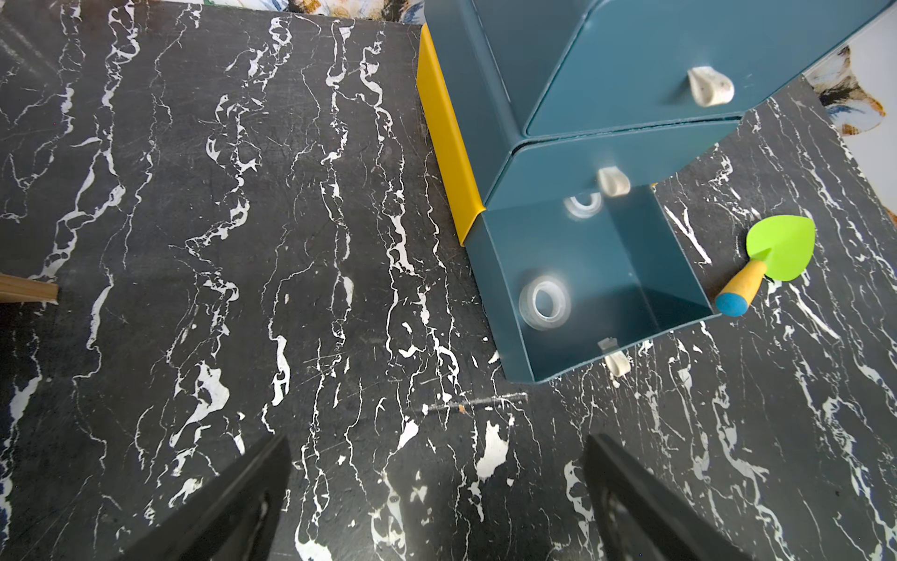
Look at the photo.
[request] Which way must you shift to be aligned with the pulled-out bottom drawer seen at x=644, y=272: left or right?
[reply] right
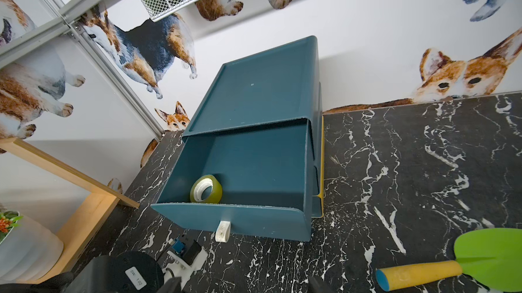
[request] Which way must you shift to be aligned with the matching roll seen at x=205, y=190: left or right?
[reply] left
